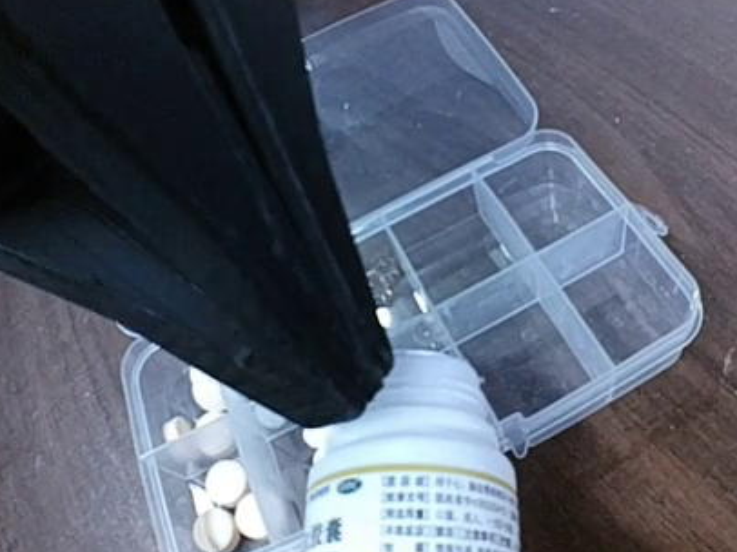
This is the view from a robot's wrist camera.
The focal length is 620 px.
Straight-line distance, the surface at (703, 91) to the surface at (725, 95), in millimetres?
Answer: Around 7 millimetres, point to point.
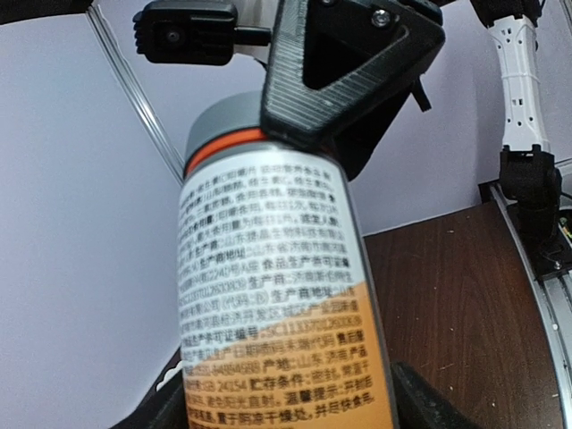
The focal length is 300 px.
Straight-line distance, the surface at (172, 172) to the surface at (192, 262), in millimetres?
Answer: Around 836 millimetres, point to point.
